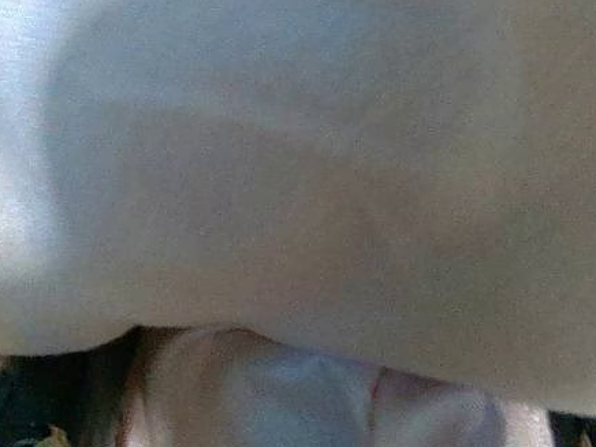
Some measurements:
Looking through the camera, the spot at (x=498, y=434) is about 2.8 inches away.
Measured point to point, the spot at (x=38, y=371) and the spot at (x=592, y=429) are 2.6 inches apart.
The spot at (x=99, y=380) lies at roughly 2.6 inches from the camera.
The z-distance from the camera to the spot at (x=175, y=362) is 2.9 inches.
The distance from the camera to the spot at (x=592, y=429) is 2.7 inches.
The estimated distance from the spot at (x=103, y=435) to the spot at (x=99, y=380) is 0.3 inches.
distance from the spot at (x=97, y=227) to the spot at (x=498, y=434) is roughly 2.1 inches
